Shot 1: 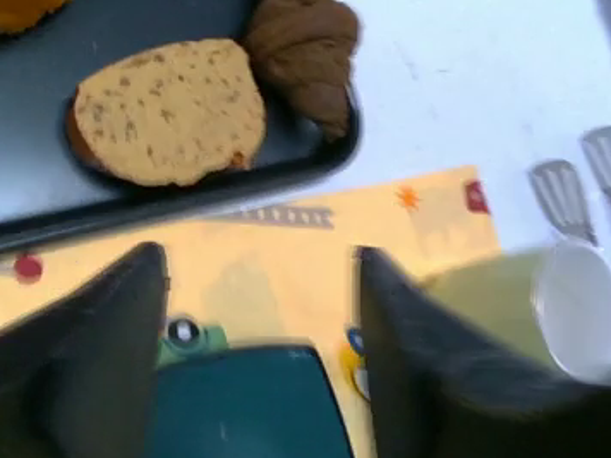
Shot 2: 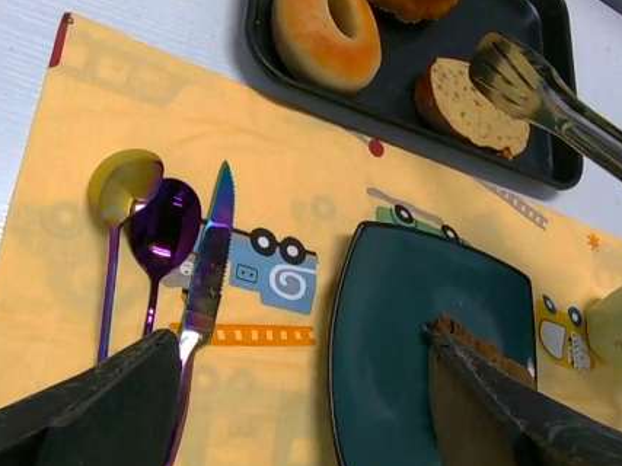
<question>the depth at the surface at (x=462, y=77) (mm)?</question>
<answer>479 millimetres</answer>
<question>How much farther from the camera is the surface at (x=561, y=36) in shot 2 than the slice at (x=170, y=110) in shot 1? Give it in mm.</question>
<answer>220 millimetres</answer>
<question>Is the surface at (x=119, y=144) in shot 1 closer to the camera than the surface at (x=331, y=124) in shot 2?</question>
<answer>yep</answer>
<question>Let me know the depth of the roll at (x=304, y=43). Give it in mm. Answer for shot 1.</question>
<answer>390 millimetres</answer>
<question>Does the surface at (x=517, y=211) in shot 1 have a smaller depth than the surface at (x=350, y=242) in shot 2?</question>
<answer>nope</answer>
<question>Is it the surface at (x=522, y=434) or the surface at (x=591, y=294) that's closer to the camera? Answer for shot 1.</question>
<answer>the surface at (x=522, y=434)</answer>
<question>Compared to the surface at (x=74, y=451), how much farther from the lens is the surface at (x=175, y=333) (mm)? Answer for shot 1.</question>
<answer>287 millimetres</answer>
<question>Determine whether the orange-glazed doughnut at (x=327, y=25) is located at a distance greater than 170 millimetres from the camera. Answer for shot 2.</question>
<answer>yep</answer>
